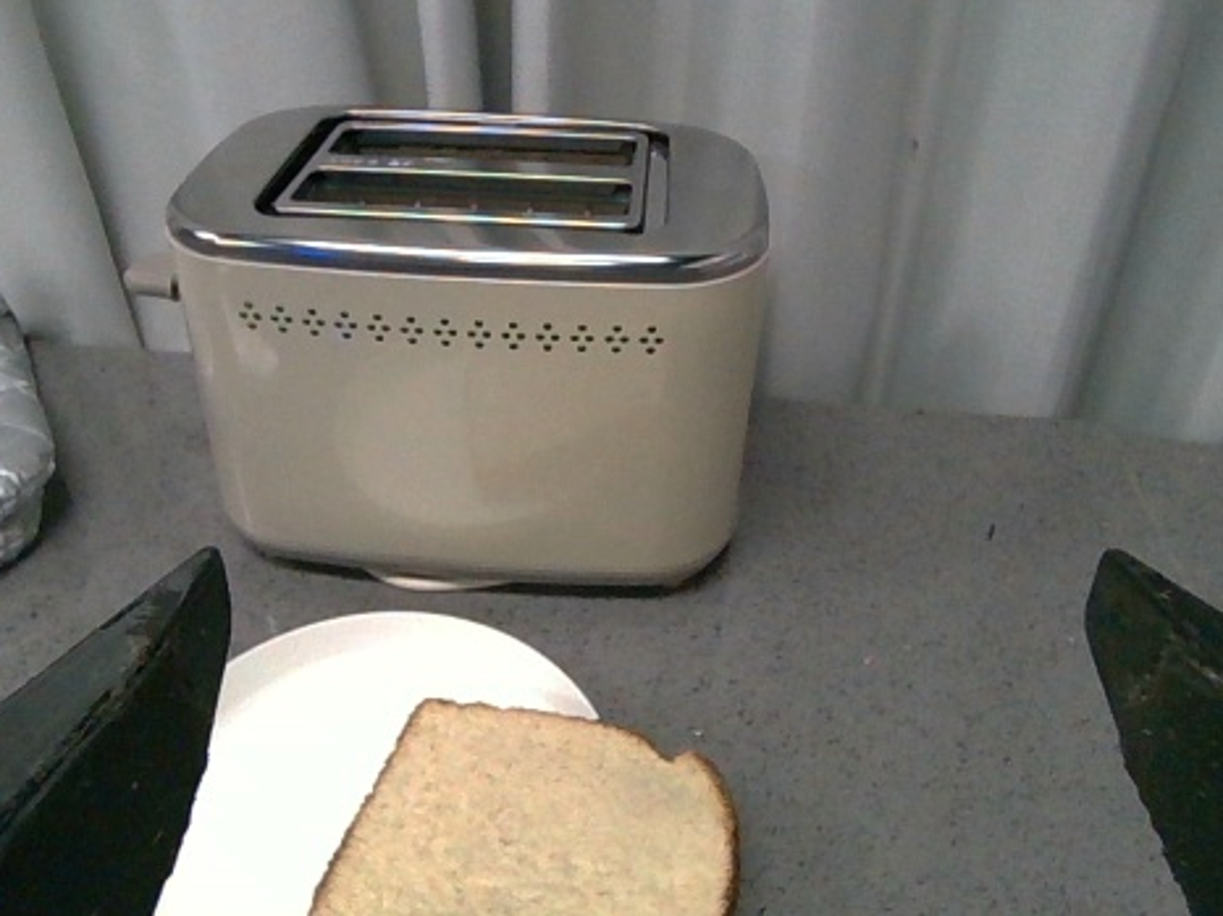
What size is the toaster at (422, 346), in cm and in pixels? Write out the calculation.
Actual span: about 23.7 cm
Opposite edges: (189, 335), (755, 362)
Span in pixels = sqrt((755 - 189)^2 + (362 - 335)^2) = 567 px
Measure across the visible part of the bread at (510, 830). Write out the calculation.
Actual span: about 13.5 cm
Opposite edges: (350, 830), (736, 830)
Span in pixels = 736 - 350 = 386 px
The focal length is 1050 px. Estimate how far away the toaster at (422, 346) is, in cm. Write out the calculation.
Depth = focal length * actual span / span in pixels = 1050 * 23.7 / 567 = 43.9 cm
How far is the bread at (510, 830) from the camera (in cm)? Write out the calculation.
Depth = focal length * actual span / span in pixels = 1050 * 13.5 / 386 = 36.7 cm
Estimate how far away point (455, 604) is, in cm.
48.7
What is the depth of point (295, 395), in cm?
43.9
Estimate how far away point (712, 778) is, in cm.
36.4
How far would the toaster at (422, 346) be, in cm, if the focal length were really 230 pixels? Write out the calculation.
Depth = focal length * actual span / span in pixels = 230 * 23.7 / 567 = 9.6 cm
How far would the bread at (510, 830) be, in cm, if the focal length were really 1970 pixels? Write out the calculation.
Depth = focal length * actual span / span in pixels = 1970 * 13.5 / 386 = 68.9 cm
